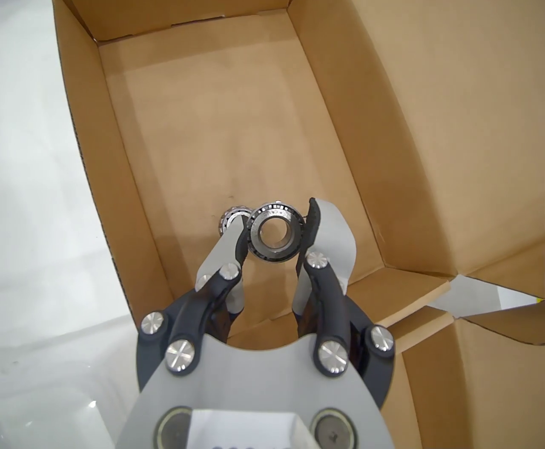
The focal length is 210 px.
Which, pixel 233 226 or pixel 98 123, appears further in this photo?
pixel 98 123

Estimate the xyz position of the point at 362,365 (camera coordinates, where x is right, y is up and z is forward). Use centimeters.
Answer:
(3.1, -4.7, 6.1)

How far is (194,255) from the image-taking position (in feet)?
0.574

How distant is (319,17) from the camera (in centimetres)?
17.5

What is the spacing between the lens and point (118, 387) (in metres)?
0.160

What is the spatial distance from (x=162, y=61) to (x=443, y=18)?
0.245 metres

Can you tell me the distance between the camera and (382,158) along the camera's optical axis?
0.556 feet

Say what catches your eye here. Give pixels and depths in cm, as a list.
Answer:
- bearing (274, 253): 12.1 cm

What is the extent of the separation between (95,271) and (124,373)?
0.297 ft

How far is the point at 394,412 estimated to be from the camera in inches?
7.31

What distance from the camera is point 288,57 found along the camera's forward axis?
204 mm

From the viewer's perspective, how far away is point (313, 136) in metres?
0.201

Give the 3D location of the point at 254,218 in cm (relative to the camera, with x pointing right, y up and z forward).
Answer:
(-0.7, -0.2, 11.9)

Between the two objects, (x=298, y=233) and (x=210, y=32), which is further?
(x=210, y=32)

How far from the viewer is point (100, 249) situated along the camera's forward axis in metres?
0.168

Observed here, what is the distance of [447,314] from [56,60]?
402 mm

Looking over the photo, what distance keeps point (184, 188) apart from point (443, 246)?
0.701ft

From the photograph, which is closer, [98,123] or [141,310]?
[141,310]
